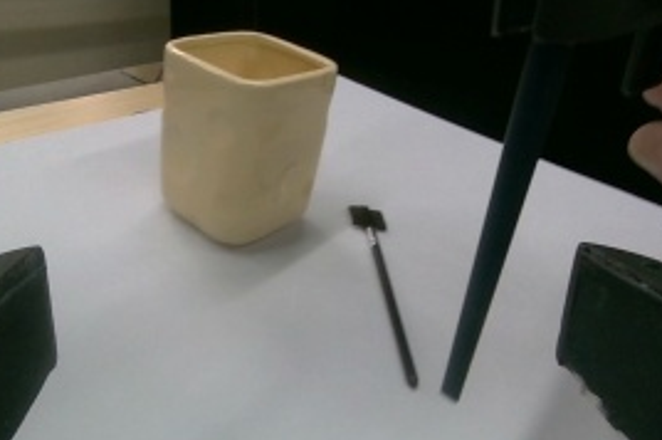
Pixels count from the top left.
Compare the depth of the beige cup located at [250, 85] and the thin black rod located at [542, 82]. Which is farther? Answer in a sentence.
Answer:
Given the beige cup located at [250, 85] and the thin black rod located at [542, 82], the farther one from the lens is the beige cup.
Before the grasp: does the beige cup located at [250, 85] fit within a 21 centimetres grip aperture?
Answer:
Yep.
How long is the beige cup located at [250, 85] in actual size? No need to be exact. Answer in a sentence.
Answer:
Measured along its longest side, the beige cup located at [250, 85] is about 14 centimetres.
